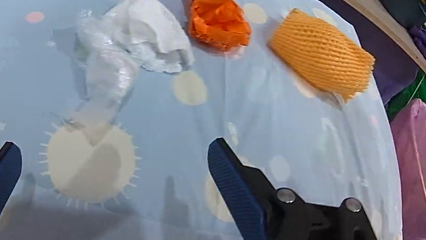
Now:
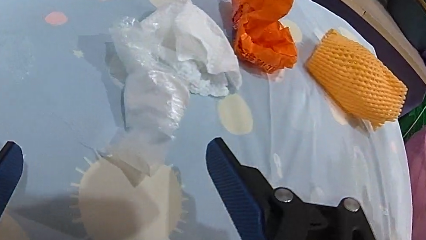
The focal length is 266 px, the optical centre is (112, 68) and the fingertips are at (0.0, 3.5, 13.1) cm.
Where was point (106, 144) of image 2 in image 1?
[71, 112]
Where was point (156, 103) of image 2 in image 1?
[106, 76]
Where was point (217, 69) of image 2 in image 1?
[168, 49]
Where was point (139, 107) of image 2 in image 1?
[95, 81]
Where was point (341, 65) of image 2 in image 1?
[301, 40]
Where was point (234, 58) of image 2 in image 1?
[185, 38]
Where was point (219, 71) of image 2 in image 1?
[169, 50]
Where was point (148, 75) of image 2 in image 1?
[100, 55]
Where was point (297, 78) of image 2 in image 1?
[258, 55]
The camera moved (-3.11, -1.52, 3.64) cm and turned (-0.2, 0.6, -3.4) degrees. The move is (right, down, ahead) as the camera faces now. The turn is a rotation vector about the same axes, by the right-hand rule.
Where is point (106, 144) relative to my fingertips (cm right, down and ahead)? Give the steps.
Match in image 1: (71, 112)
Lens distortion: small
Corrected for the turn = (71, 112) rotated by (0.2, -0.6, 3.4) degrees = (66, 109)
Shift in x = 66 - 106 = -40 px
Pixels from centre = 66 - 112 = -46 px
Depth = (focal length * move right - pixels from centre * move ahead) / shift = (266 * (-3.11) - (-46) * 3.64) / (-40) = (-827.26 - (-167.44)) / (-40) = -659.82 / (-40) = 16.5 cm
Right of the camera ~ -0.4 cm
Down from the camera ~ 4.9 cm
From the fingertips = (right, down, depth) - fingertips = (-0.4, 4.9, 16.5) - (0.0, 3.5, 13.1) = (-0.4, 1.4, 3.4) cm
Would the fingertips close on that exact spot? no
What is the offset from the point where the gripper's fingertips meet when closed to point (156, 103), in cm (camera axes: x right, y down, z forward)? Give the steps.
Match in image 1: (106, 76)
Lens distortion: small
Corrected for the turn = (106, 76) rotated by (0.2, -0.6, 3.4) degrees = (103, 75)
Shift in x = 103 - 156 = -53 px
Pixels from centre = 103 - 112 = -9 px
Depth = (focal length * move right - pixels from centre * move ahead) / shift = (266 * (-3.11) - (-9) * 3.64) / (-53) = (-827.26 - (-32.76)) / (-53) = -794.5 / (-53) = 15.0 cm
Right of the camera = (x - centre x) * depth / focal length = (156 - 112) * 15.0 / 266 = 2.5 cm
Down from the camera = (y - centre y) * depth / focal length = (103 - 68) * 15.0 / 266 = 2.0 cm
From the fingertips = (right, down, depth) - fingertips = (2.5, 2.0, 15.0) - (0.0, 3.5, 13.1) = (2.5, -1.5, 1.9) cm
Would the fingertips close on that exact spot? no
